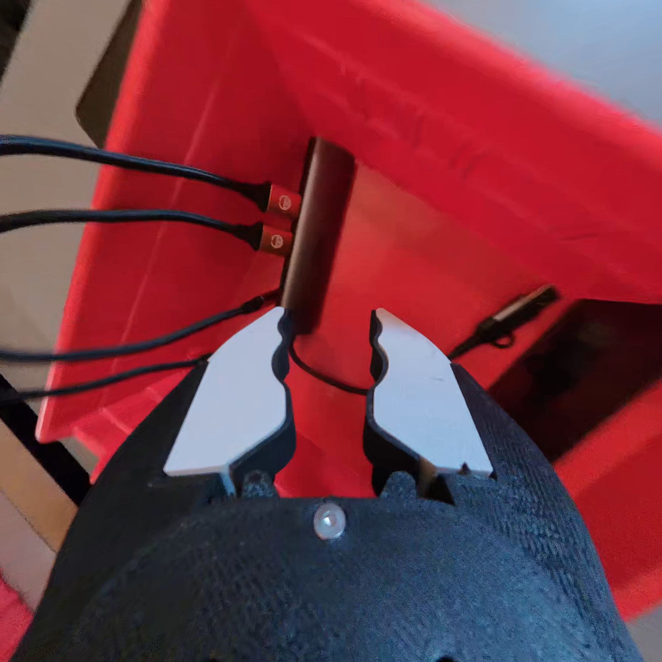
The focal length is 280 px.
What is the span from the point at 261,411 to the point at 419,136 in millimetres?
112

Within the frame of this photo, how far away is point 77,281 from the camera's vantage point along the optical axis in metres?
0.109

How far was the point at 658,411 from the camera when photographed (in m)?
0.156

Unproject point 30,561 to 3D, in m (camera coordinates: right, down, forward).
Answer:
(-0.292, 0.224, 0.270)

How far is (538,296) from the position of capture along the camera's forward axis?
0.487 feet

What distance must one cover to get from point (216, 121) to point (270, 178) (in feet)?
0.148

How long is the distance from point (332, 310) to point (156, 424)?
132 millimetres

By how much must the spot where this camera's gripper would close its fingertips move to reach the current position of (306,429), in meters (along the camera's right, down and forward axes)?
(-0.019, 0.086, 0.073)

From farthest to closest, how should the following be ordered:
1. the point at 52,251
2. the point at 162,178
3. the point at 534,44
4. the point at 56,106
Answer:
the point at 52,251, the point at 56,106, the point at 534,44, the point at 162,178

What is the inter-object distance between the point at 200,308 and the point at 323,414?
115 millimetres

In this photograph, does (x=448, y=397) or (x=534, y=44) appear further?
(x=534, y=44)

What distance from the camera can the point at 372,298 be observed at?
7.12 inches

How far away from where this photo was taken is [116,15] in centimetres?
18.4

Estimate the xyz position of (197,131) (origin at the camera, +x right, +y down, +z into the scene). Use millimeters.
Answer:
(-53, -78, 109)

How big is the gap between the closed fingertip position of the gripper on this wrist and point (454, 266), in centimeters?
8.1

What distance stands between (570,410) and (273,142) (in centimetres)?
18.1

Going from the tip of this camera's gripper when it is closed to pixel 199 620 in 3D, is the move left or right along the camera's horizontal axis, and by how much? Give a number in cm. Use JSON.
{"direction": "left", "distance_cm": 1.8}

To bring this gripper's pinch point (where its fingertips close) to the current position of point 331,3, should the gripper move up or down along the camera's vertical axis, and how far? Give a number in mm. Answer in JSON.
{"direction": "up", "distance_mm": 77}

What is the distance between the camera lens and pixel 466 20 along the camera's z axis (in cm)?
14.3

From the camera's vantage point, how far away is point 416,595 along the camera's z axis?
0.136 feet

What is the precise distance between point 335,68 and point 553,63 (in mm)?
125

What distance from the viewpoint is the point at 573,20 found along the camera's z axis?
0.436ft

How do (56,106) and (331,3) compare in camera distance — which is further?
(56,106)

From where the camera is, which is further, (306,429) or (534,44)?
(306,429)

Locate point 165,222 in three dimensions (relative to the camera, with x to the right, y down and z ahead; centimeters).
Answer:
(-7.2, -4.7, 12.1)

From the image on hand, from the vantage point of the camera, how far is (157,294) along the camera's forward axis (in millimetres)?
141

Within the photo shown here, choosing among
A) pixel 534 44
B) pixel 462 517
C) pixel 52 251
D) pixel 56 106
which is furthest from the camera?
pixel 52 251
